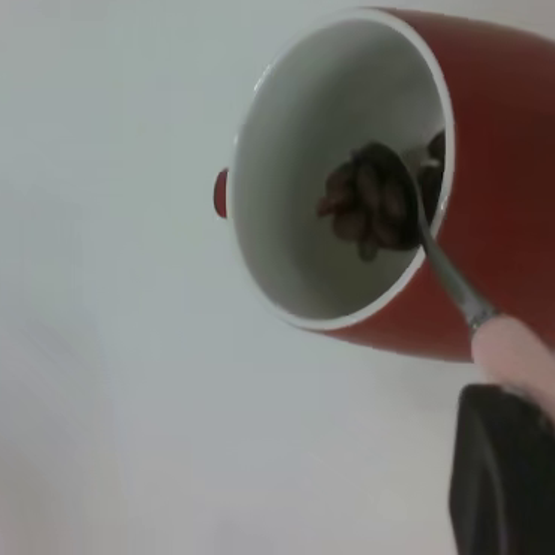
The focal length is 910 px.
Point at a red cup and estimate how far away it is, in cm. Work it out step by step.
Location: (552, 202)
Opposite edges: (404, 351), (478, 23)
Span in the image = sqrt((478 - 404)^2 + (351 - 23)^2) = 336 px
Physical span: about 8.1 cm
Depth = focal length * physical span / span in the image = 910 * 8.1 / 336 = 21.9 cm
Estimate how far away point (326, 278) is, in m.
0.243
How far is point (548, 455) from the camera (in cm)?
10.3
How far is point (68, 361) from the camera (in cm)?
48.7
